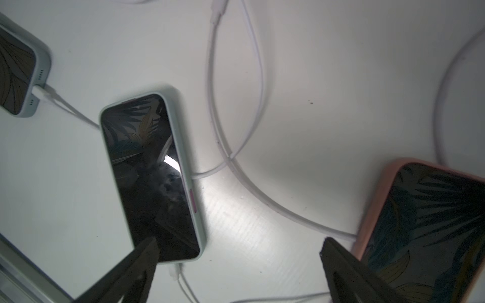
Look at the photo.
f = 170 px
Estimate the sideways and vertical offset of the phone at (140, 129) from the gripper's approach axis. left: 0.091 m / up: 0.033 m
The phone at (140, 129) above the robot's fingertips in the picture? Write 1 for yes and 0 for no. 1
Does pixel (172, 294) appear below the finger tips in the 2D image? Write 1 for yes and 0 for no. 1
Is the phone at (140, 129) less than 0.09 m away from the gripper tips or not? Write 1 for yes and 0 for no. 0
